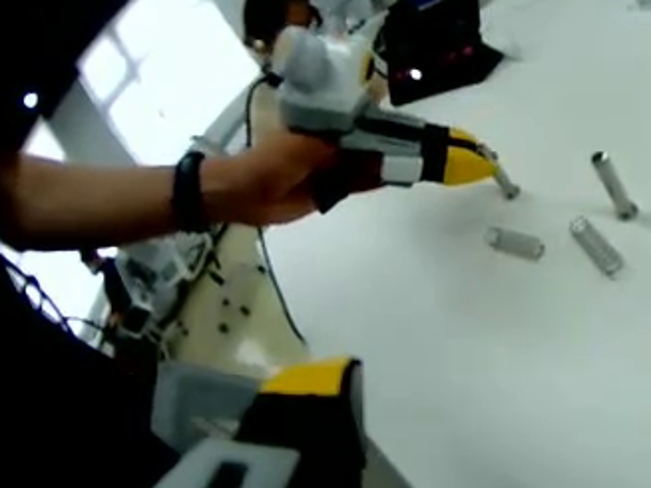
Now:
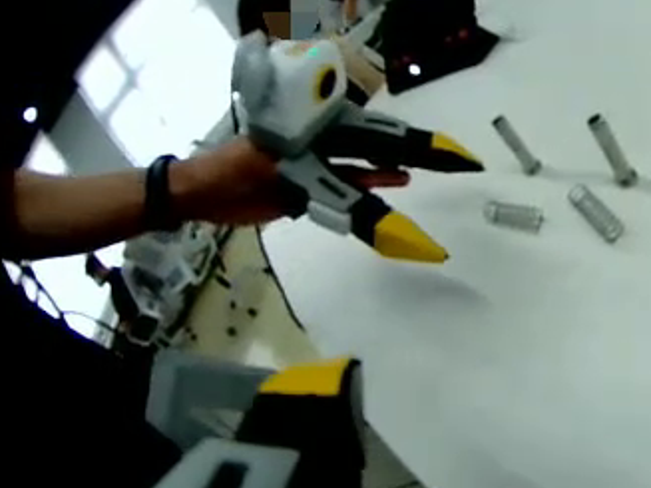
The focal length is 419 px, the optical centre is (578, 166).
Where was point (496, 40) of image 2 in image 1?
[500, 58]
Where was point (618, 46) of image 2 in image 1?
[621, 74]
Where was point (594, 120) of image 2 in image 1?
[597, 157]
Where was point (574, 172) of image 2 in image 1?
[575, 204]
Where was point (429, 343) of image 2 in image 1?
[430, 363]
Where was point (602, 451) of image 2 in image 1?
[595, 473]
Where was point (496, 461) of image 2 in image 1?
[495, 479]
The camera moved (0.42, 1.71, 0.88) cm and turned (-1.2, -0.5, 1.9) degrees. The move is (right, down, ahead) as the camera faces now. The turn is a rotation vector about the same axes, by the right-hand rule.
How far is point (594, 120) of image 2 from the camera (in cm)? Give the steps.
Same point in image 1: (597, 157)
Lens distortion: small
Corrected for the turn = (597, 157) rotated by (1.2, 0.5, -1.9) degrees = (600, 148)
Parallax in y = 148 − 120 = 28 px
Pixels from centre = 148 − 166 = -18 px
Depth = (focal length × move down − pixels from centre × move ahead) ÷ parallax = (419 × 1.71 − (-18) × 0.88) ÷ 28 = (716.49 − (-15.84)) ÷ 28 = 732.33 ÷ 28 = 26.2 cm
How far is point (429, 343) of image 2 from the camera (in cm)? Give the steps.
Same point in image 1: (430, 363)
Lens distortion: too large to triangulate
Depth by eye ≈ 26.5 cm
